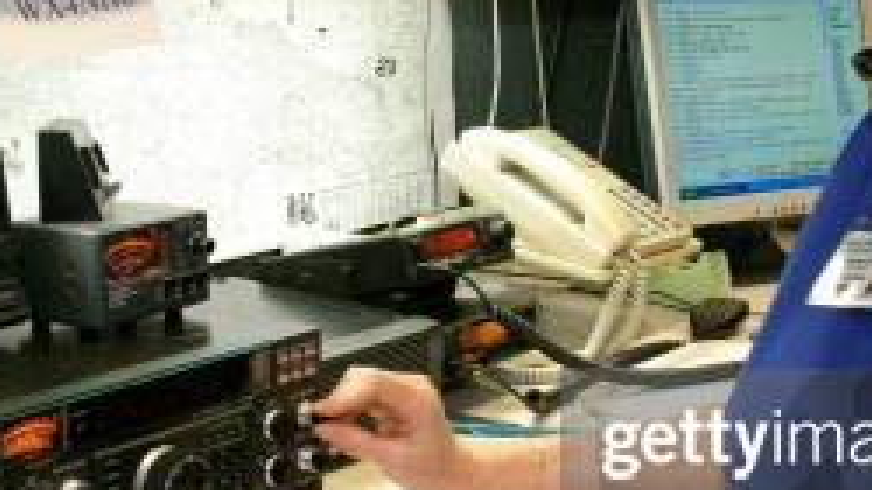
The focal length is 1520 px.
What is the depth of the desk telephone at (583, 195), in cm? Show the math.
Edge pixels: (464, 130), (657, 264)
True size across the view: about 22.9 cm
Size in the image = sqrt((657 - 464)^2 + (264 - 130)^2) = 235 px
Distance from the camera = focal length * true size / size in the image = 1520 * 22.9 / 235 = 148.1 cm
